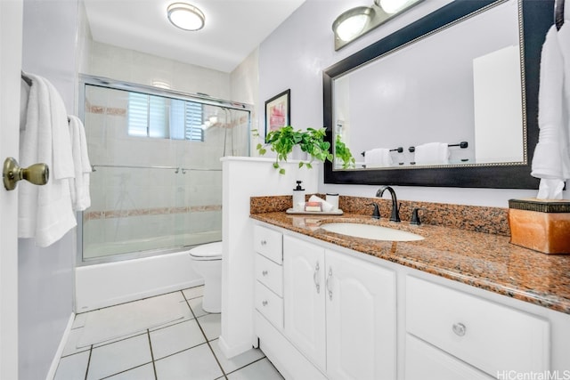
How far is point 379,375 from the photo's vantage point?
76 cm

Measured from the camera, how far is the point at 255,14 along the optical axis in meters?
2.17

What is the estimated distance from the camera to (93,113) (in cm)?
231

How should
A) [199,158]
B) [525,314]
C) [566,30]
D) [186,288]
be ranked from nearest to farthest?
[525,314]
[566,30]
[186,288]
[199,158]

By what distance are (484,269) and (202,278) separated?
2313 millimetres

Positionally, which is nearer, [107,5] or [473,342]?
[473,342]

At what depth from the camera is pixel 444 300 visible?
0.59 m

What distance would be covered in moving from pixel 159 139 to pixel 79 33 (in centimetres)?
109

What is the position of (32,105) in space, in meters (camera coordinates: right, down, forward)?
(-0.81, -0.27, 0.78)

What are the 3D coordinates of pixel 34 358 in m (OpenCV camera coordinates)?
(-1.03, 0.69, 1.00)

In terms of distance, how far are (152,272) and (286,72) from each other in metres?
2.14

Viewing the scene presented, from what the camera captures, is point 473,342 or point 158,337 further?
point 158,337

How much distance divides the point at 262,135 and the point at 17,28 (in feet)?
7.32

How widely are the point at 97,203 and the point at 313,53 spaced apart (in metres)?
2.40

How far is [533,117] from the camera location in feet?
2.89

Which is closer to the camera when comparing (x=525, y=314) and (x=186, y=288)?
(x=525, y=314)

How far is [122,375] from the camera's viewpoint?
1.25 meters

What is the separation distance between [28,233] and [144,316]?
135cm

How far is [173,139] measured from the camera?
2.83 meters

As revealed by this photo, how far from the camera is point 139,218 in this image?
266 centimetres

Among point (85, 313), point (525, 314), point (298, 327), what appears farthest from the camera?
point (85, 313)

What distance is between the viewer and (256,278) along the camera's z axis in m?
1.43

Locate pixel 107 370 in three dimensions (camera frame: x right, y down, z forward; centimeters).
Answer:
(-94, 95, 129)
